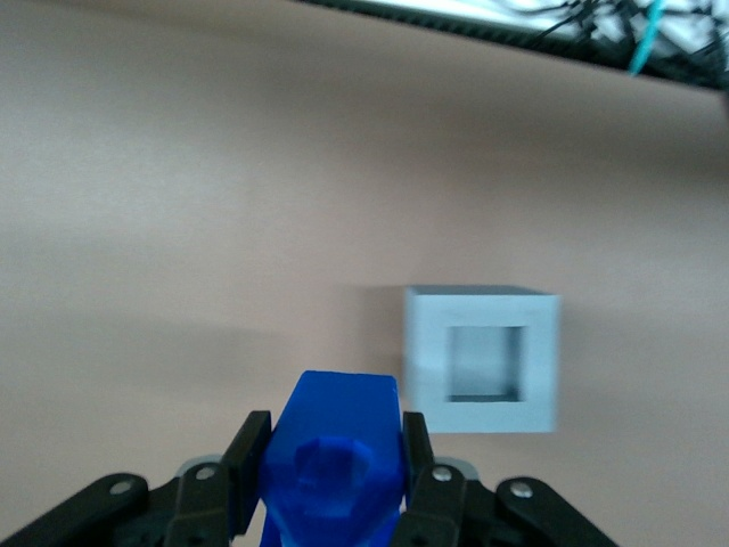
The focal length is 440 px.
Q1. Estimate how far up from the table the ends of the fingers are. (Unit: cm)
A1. 20.2cm

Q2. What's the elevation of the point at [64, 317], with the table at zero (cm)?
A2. 0.0cm

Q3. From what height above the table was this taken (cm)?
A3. 35.4cm

